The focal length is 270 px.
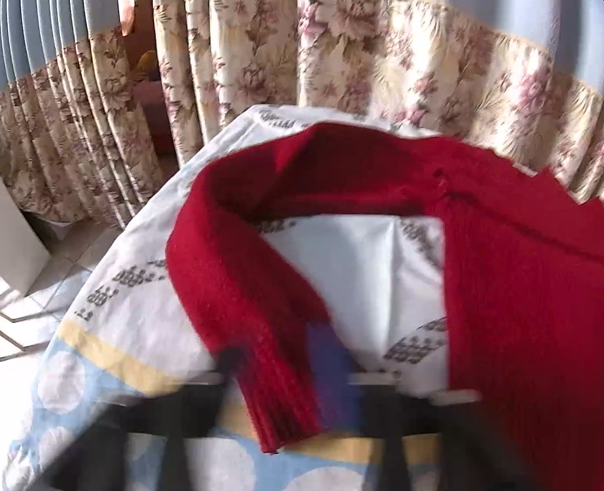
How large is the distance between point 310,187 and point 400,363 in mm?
151

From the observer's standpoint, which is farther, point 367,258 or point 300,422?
point 367,258

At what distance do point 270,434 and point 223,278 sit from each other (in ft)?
0.280

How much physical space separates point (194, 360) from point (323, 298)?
0.299ft

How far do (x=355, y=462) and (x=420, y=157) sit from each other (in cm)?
28.5

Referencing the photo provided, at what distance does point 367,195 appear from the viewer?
0.759 ft

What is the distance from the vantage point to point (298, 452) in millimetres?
111

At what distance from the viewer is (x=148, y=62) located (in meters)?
1.798

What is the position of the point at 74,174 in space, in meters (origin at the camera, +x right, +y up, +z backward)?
(-1.076, 0.360, -0.928)

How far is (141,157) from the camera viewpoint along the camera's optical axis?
82.4 cm

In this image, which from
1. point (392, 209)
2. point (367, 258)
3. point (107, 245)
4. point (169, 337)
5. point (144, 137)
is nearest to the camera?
point (169, 337)

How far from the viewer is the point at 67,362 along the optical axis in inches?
4.86

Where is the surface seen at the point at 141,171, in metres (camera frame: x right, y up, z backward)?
(-0.583, 0.280, -0.851)

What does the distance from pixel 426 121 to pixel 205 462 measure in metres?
0.626

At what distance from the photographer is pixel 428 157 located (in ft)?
0.904

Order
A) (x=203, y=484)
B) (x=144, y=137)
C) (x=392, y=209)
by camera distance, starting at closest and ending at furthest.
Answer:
(x=203, y=484) → (x=392, y=209) → (x=144, y=137)

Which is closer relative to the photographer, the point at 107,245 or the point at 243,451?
the point at 243,451

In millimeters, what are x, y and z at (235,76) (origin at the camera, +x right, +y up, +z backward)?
(-141, 379, -509)

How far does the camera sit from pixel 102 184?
0.876 m

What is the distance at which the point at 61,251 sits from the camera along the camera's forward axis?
108.4 centimetres

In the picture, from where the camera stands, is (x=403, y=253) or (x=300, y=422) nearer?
(x=300, y=422)

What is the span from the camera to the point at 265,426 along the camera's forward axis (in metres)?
0.107

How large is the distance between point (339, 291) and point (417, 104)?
48.2 centimetres
